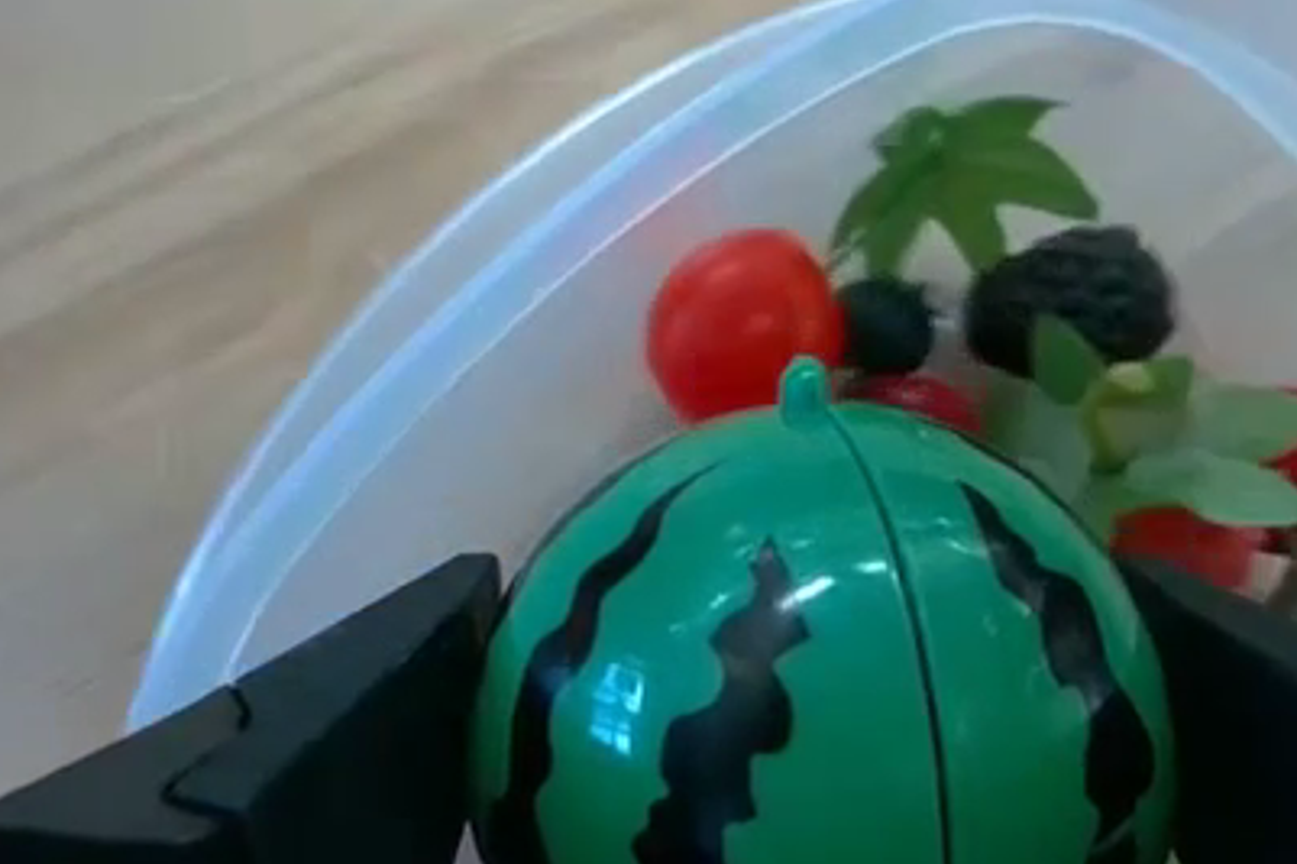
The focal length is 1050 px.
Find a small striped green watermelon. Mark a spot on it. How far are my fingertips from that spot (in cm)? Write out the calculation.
Where the fingertips would meet: pixel (826, 611), depth ≈ 11.0 cm
Small striped green watermelon: pixel (826, 742), depth ≈ 7.2 cm
Ahead = object depth - fingertip depth = 7.2 - 11.0 = -3.8 cm
Right of the fingertips ≈ -0.3 cm
Down from the fingertips ≈ 0.3 cm
Total distance = sqrt(ahead^2 + right^2 + down^2) = sqrt((-3.8)^2 + (-0.3)^2 + 0.3^2) = 3.8 cm
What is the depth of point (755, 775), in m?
0.072
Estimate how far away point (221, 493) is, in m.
0.134
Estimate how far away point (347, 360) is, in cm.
13.9
